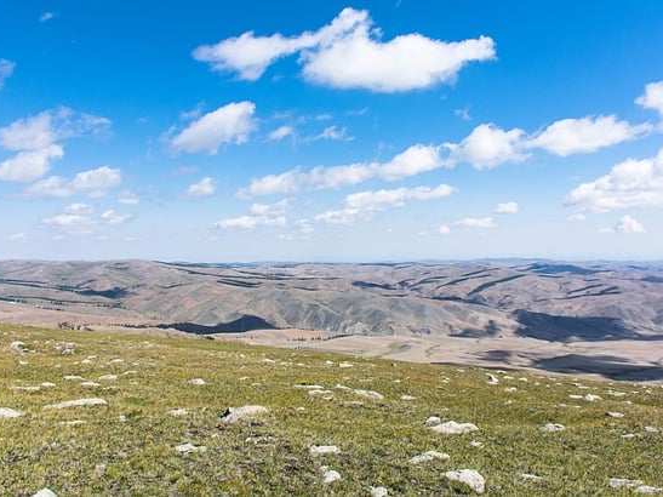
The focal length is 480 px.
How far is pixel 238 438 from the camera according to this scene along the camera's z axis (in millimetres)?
20479

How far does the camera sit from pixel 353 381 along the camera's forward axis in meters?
41.9

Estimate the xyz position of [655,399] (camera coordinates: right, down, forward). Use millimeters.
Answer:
(29873, 13998, 45146)

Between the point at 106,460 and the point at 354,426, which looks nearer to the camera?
the point at 106,460

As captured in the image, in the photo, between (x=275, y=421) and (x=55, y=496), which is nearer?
(x=55, y=496)

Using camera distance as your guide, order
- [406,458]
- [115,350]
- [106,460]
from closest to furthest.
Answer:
1. [106,460]
2. [406,458]
3. [115,350]

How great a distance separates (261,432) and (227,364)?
26.6m

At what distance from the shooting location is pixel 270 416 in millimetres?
24842

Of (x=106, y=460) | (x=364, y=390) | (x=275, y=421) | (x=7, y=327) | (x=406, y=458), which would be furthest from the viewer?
(x=7, y=327)

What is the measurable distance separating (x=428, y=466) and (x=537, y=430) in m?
11.3

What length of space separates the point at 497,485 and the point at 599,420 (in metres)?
18.1

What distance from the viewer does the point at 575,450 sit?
2367cm

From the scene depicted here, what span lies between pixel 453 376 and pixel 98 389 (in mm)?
39034

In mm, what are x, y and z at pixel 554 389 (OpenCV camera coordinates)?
(21759, 13855, 47373)

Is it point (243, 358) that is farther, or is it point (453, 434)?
point (243, 358)

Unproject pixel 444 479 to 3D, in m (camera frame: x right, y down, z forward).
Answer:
(4.10, 8.46, 17.55)

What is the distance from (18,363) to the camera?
118 feet

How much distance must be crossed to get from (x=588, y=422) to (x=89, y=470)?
28.7 meters

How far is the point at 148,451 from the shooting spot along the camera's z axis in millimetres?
17775

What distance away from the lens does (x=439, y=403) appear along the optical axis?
3465cm

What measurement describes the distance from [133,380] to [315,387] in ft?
42.9

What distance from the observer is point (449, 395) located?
38.2 metres

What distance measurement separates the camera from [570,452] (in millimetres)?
23187
